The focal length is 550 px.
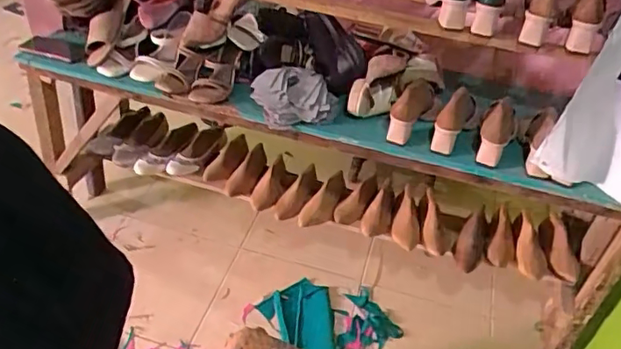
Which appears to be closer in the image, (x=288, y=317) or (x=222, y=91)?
(x=222, y=91)

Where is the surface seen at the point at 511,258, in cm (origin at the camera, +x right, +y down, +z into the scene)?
(58.4, 24.3, 160.4)

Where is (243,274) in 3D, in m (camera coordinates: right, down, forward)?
(-0.224, 0.332, 1.845)

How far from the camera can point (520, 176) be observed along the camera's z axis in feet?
4.056

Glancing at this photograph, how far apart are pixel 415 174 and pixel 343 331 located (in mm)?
771

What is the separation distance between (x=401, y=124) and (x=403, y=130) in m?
0.018

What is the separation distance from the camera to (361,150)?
1.301m

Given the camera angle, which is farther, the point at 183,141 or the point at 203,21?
the point at 183,141

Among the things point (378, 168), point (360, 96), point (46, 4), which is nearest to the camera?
point (360, 96)

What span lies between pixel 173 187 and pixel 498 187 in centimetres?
120.0

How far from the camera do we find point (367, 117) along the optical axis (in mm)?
1315

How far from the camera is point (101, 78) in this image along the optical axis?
146.0cm

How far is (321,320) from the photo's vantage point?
1.637 m

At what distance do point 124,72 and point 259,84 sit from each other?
14.60 inches

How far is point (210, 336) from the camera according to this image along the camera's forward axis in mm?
1559

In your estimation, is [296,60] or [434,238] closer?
[296,60]

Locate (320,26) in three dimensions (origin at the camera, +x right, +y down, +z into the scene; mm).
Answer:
(27, -391, 1463)

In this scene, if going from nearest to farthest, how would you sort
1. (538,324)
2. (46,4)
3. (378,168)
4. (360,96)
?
(360,96), (46,4), (538,324), (378,168)

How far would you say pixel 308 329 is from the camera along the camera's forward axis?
1.621 metres

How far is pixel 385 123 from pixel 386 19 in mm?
241

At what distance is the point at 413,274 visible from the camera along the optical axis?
186.5 centimetres

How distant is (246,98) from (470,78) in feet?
2.360

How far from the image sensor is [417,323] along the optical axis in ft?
5.353
